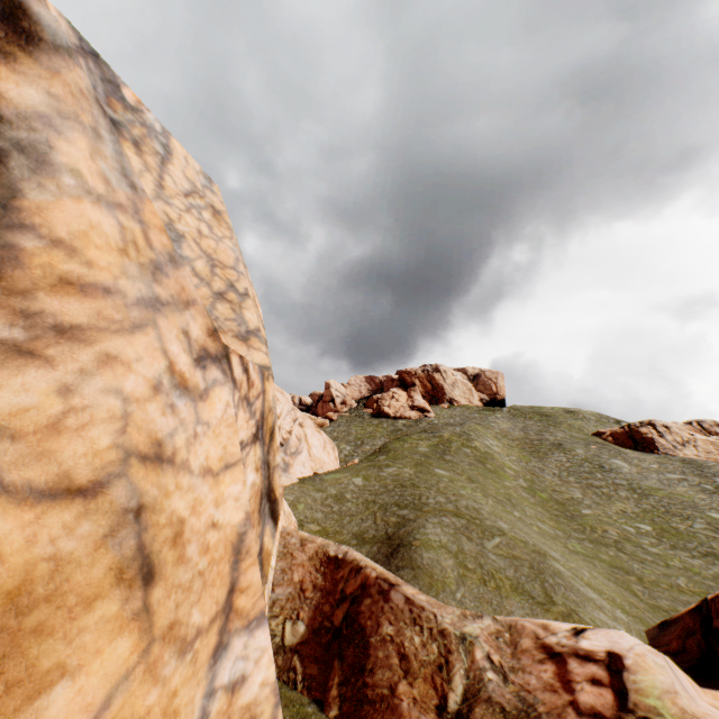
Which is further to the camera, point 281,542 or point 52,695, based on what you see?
point 281,542

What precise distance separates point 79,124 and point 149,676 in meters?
5.05

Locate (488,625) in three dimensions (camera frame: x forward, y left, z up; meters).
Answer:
(9.83, -3.52, -7.26)

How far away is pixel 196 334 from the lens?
4.63m

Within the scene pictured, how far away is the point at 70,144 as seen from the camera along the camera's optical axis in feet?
10.4

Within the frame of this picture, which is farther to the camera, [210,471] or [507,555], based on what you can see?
[507,555]

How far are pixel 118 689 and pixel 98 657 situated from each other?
15.4 inches

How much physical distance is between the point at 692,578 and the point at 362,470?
19100mm

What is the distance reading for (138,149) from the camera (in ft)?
22.6

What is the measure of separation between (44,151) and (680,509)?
40246mm

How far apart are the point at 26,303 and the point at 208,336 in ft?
7.16

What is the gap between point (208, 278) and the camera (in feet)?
24.1

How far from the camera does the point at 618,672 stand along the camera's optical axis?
7.67 meters

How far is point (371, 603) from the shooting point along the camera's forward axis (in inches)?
412

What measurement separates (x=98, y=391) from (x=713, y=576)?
28236 mm

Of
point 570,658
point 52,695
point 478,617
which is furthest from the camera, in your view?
point 478,617

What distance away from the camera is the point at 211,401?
478cm

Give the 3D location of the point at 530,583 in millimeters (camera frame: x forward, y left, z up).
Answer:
(13352, -6363, -8324)

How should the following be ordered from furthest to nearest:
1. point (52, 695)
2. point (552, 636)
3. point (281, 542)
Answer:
point (281, 542) → point (552, 636) → point (52, 695)

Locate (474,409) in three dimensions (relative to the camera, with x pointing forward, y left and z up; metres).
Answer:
(75.62, -24.22, -10.52)

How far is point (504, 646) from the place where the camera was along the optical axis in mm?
9211

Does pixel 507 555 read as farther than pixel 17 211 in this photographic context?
Yes

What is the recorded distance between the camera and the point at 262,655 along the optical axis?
4938 millimetres
